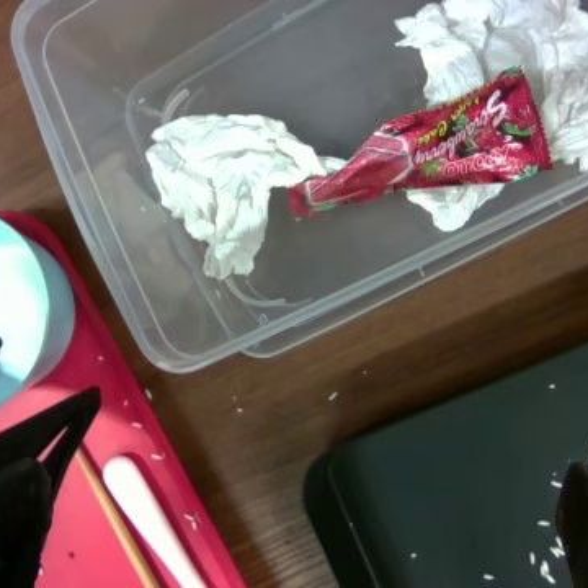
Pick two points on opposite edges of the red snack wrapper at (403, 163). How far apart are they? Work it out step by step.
Actual size ≈ 13.4 cm
Edges: (291, 204), (538, 115)
Size in pixels = √((538 − 291)² + (204 − 115)²) = 263 px
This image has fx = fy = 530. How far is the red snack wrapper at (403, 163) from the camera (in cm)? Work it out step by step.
Distance from the camera = focal length × actual size / size in pixels = 530 × 13.4 / 263 = 27.0 cm
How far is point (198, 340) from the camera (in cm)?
26.2
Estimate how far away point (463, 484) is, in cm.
29.6
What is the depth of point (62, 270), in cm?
32.1
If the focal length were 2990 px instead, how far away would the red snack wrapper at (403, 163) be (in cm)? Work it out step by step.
Distance from the camera = focal length × actual size / size in pixels = 2990 × 13.4 / 263 = 152.3 cm
